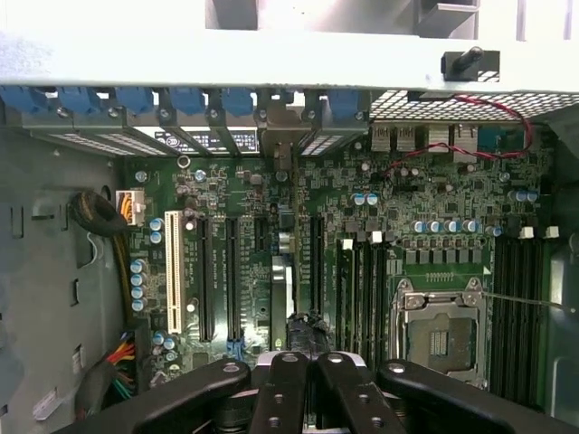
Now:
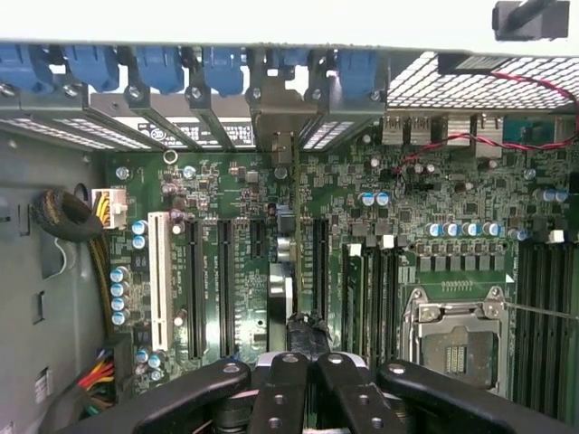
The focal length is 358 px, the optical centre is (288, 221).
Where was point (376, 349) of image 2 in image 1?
[367, 334]
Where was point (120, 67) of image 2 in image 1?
[154, 94]
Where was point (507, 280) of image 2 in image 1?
[485, 272]
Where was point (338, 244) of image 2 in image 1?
[333, 239]
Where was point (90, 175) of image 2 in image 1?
[112, 178]
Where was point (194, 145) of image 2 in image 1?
[204, 151]
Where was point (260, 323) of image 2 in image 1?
[263, 310]
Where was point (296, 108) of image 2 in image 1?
[294, 126]
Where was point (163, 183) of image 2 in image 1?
[177, 186]
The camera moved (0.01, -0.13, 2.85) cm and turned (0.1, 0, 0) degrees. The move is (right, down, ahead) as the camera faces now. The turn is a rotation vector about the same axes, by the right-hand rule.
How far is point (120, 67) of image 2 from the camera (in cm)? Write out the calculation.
Same point in image 1: (154, 94)
Lens distortion: small
Without the rotation = (154, 94) rotated by (-0.1, 0, 0) degrees = (154, 95)
Disparity in x = 154 − 120 = 34 px
Pixels from centre = 154 − 288 = -134 px
Depth = (focal length × move right − pixels from centre × move ahead) / disparity = (358 × 0.01 − (-134) × 2.85) / 34 = (3.58 − (-381.9)) / 34 = 385.48 / 34 = 11.3 cm
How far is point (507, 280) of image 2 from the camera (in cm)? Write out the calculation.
Same point in image 1: (485, 272)
Lens distortion: small
Without the rotation = (485, 272) rotated by (-0.1, 0, 0) degrees = (485, 273)
Disparity in x = 485 − 507 = -22 px
Pixels from centre = 485 − 288 = 197 px
Depth = (focal length × move right − pixels from centre × move ahead) / disparity = (358 × 0.01 − 197 × 2.85) / (-22) = (3.58 − 561.45) / (-22) = -557.87 / (-22) = 25.4 cm
